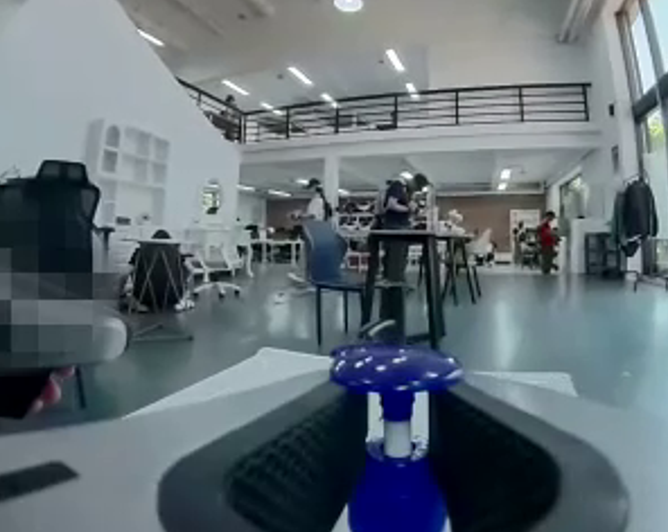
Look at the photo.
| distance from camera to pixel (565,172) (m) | 5.2 |
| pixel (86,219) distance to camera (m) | 2.1 |
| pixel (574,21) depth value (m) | 3.9 |
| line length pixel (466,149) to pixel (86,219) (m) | 5.6 |
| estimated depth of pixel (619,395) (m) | 1.2 |
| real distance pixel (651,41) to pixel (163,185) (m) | 6.6 |
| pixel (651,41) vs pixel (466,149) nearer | pixel (651,41) |
